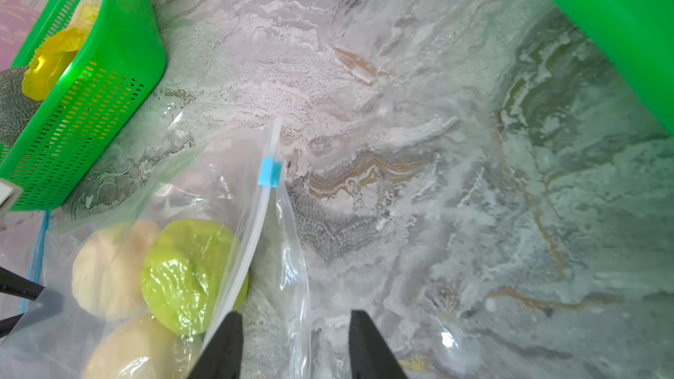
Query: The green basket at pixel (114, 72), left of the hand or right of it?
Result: left
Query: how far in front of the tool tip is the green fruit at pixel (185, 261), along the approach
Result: about 0.087 m
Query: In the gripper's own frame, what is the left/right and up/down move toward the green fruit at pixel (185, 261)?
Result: 0.070 m left, 0.059 m down
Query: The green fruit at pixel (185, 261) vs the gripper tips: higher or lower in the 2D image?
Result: higher
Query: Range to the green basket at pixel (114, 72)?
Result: about 0.358 m
